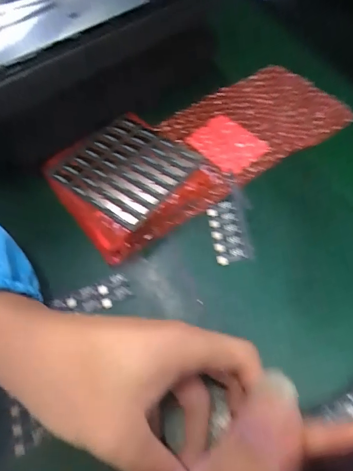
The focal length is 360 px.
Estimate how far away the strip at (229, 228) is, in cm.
31.4
